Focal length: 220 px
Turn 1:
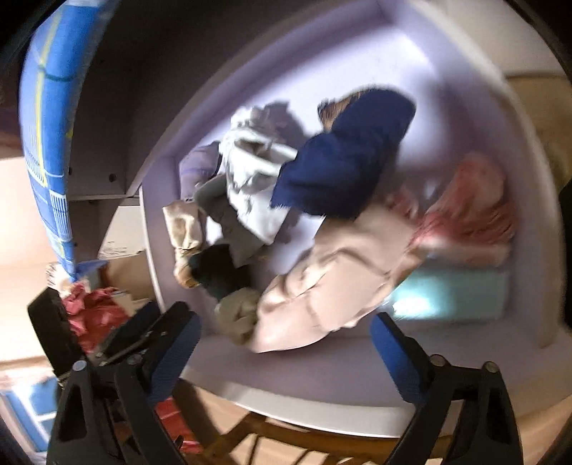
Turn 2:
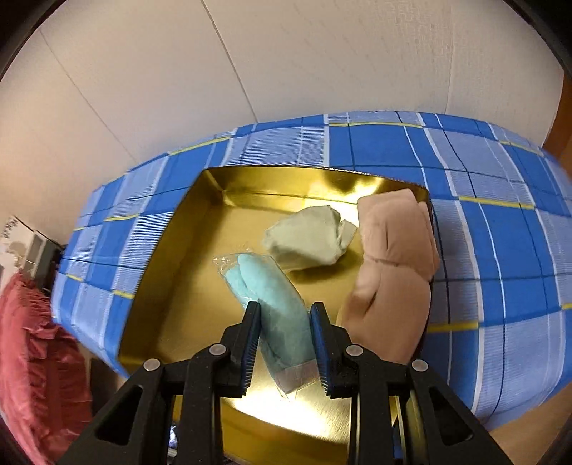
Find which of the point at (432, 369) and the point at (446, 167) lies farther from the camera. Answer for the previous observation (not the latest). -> the point at (446, 167)
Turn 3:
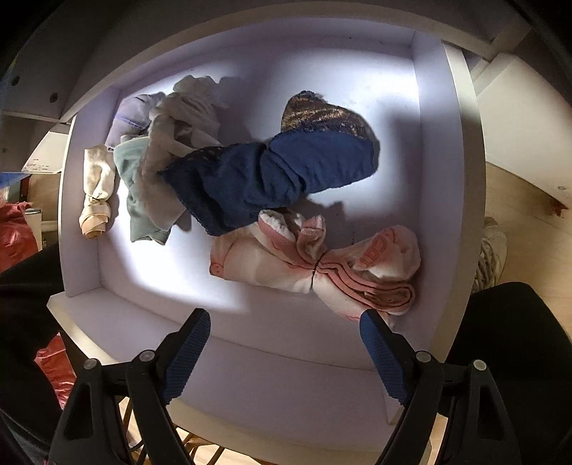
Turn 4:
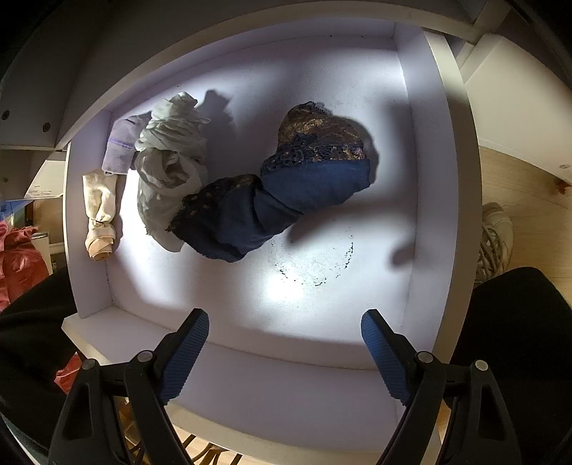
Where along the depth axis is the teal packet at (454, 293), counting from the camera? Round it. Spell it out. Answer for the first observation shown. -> seventeen centimetres
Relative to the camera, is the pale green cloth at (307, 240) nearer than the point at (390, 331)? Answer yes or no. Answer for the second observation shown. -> no
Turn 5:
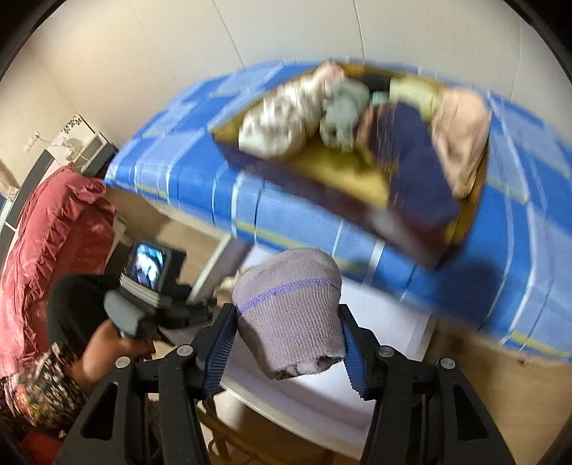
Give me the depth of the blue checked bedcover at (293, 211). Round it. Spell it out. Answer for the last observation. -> twenty-two centimetres
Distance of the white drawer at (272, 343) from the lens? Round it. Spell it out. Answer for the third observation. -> twenty-five centimetres
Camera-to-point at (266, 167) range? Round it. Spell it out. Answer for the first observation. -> twenty-four centimetres
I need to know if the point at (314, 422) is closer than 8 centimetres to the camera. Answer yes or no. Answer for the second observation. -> no
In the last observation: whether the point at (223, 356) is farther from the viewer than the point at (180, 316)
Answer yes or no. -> no
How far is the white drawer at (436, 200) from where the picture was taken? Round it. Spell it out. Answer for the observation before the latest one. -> thirteen centimetres
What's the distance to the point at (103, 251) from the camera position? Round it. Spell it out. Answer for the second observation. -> thirty-eight centimetres
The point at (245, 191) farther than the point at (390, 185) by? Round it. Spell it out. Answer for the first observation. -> three centimetres
